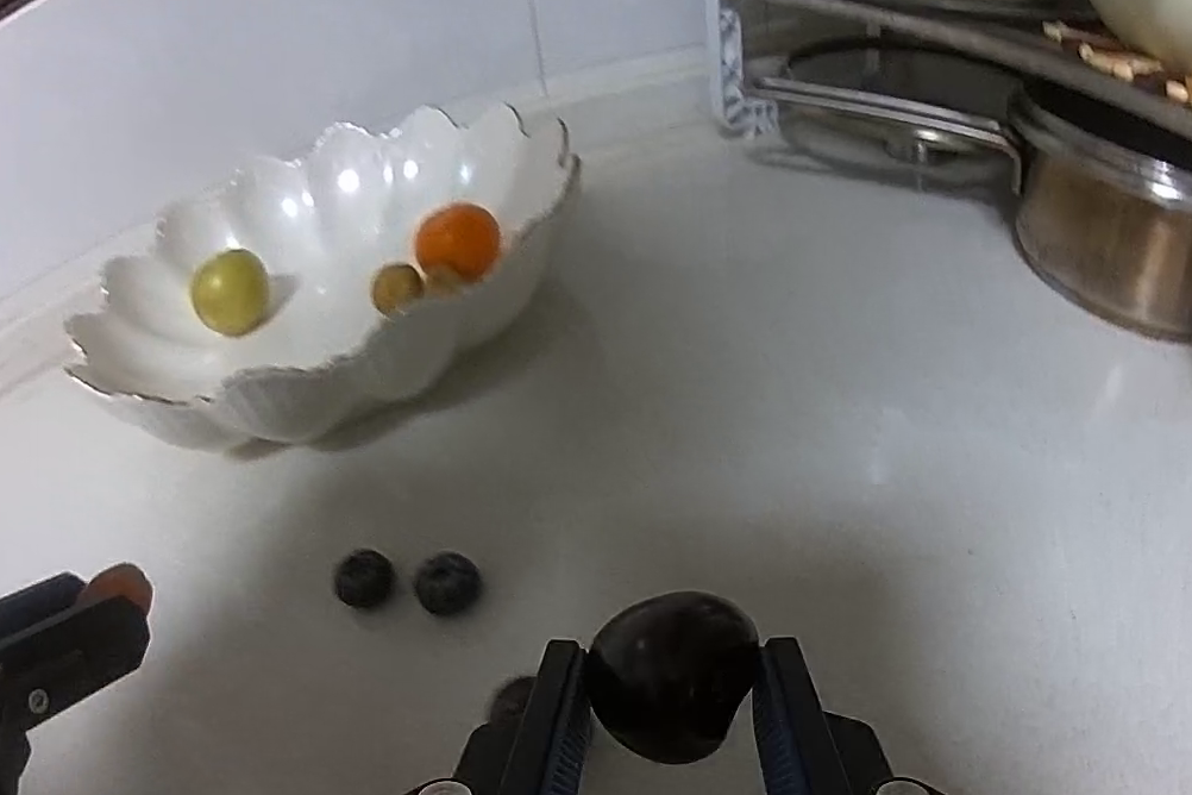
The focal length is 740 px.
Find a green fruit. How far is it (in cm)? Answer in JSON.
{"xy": [233, 286], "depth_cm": 33.8}
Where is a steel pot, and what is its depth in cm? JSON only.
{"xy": [1139, 226], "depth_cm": 27.9}
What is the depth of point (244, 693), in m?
0.215
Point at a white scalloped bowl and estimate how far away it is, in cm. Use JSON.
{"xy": [326, 216], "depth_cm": 41.8}
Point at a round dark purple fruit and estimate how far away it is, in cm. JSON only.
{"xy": [670, 673], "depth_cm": 10.9}
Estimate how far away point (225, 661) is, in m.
0.224
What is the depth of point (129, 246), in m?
0.392
